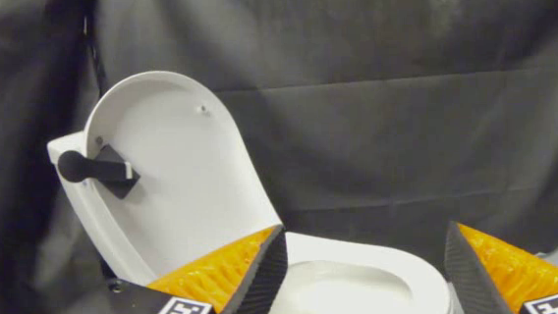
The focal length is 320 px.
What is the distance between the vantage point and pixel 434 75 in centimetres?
66.0

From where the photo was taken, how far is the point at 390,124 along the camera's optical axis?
0.725 m

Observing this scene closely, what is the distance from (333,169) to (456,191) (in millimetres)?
322

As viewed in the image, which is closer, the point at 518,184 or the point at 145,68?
the point at 518,184

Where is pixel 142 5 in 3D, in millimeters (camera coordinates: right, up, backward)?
(-435, 466, -789)

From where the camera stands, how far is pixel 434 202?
74.7 cm

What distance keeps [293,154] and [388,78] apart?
12.50 inches

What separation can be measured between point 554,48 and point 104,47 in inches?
50.96

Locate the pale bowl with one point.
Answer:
[337,303]

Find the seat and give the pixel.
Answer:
(415,291)

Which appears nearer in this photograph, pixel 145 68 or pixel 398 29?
pixel 398 29

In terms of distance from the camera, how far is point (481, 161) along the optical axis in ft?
2.256

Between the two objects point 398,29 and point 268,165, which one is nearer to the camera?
point 398,29

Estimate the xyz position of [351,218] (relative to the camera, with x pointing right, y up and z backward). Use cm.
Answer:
(18.1, -18.9, -82.6)

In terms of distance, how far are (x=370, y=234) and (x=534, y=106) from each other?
0.586m

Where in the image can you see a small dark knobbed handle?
(93, 167)

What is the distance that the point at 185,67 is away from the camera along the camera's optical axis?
819mm

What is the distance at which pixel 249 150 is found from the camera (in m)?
0.842

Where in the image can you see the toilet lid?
(178, 173)

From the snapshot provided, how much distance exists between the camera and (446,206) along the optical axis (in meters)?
0.740

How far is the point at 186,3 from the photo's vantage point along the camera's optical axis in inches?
29.92

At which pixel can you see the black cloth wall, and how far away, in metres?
(424, 85), 0.675 metres
